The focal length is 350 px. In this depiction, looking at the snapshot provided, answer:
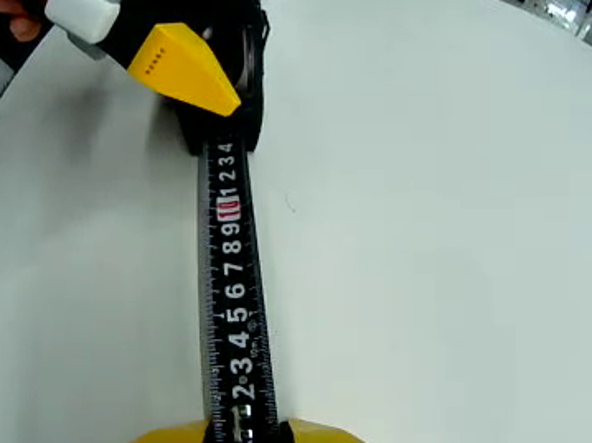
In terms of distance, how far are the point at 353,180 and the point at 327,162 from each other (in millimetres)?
18

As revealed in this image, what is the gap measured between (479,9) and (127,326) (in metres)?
0.626

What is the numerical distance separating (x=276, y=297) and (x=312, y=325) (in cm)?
2.0

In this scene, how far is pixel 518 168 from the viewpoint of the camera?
0.218 meters

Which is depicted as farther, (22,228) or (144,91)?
(144,91)

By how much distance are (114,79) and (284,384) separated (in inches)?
9.52

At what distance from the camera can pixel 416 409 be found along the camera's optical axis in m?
0.127

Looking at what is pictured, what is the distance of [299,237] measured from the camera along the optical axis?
0.542ft

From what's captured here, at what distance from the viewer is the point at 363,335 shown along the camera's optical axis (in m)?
0.143

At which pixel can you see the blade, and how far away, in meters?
(230, 282), 0.130 meters

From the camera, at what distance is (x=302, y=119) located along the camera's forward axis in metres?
0.211

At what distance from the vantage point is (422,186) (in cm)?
19.2

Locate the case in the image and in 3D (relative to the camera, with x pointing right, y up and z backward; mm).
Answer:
(230, 35), at (-28, 90, -149)

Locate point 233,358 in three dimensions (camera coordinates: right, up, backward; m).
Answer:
(-0.021, -0.048, -0.114)

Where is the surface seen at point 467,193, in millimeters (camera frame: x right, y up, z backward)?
(105, 19, -195)

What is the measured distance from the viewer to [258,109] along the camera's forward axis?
173 millimetres

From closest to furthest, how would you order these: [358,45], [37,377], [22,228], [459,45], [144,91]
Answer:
[37,377] < [22,228] < [144,91] < [358,45] < [459,45]

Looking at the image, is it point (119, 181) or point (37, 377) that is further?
point (119, 181)

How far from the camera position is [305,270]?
15.6 cm
